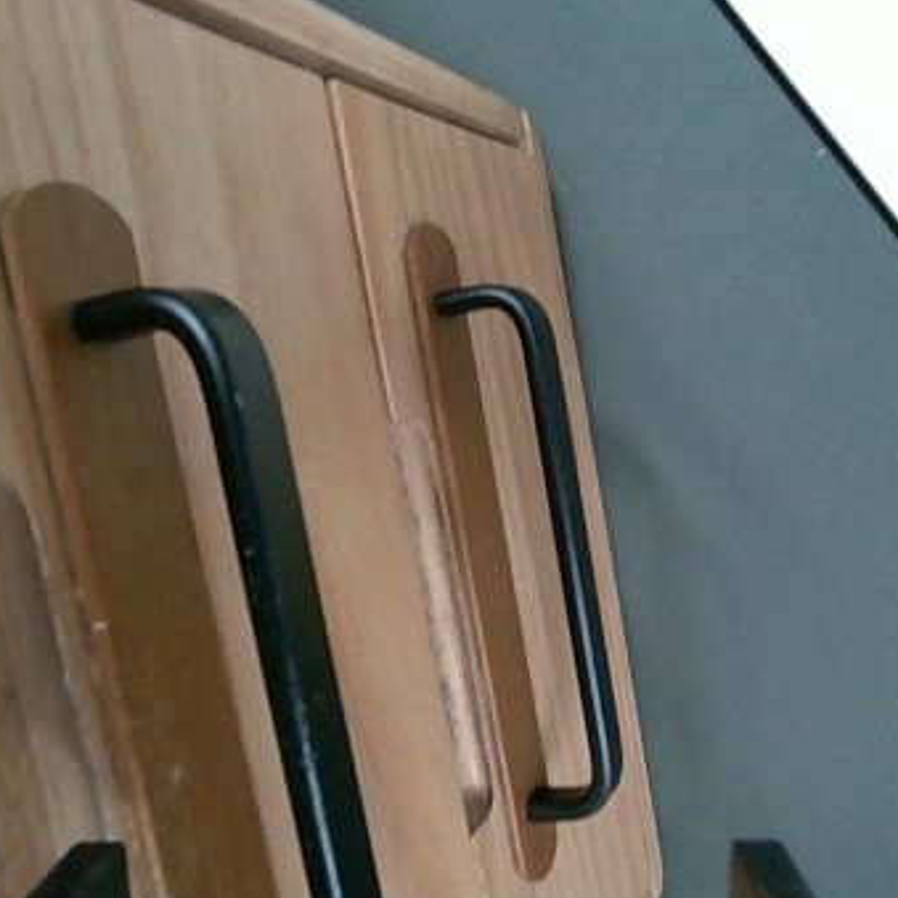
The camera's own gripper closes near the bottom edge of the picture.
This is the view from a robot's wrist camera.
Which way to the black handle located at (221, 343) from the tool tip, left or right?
left
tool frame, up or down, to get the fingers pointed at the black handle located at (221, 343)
up
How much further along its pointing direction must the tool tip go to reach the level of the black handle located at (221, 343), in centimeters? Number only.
2.1
